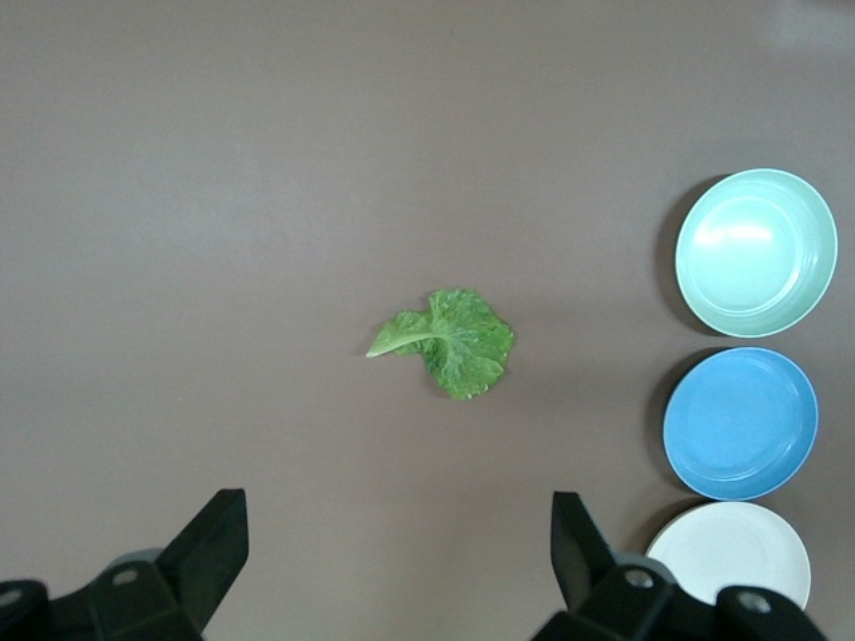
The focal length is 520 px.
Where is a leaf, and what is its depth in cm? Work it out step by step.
Pixel: (448, 342)
Endpoints: (398, 313), (505, 364)
Span in the image = √((505 - 398)² + (364 - 313)²) = 119 px
Physical span ≈ 14.2 cm
Depth = focal length · physical span / span in the image = 520 · 14.2 / 119 = 62.1 cm
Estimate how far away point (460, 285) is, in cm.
62.2
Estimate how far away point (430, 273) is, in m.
0.618
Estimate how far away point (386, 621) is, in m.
0.677
